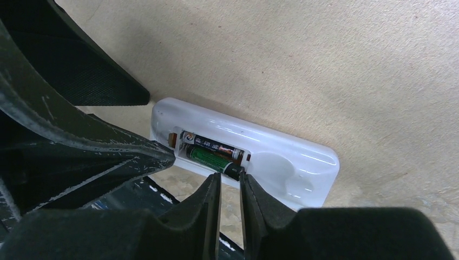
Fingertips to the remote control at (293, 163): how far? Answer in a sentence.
Right now, the remote control at (293, 163) is 1.6 inches from the gripper tips.
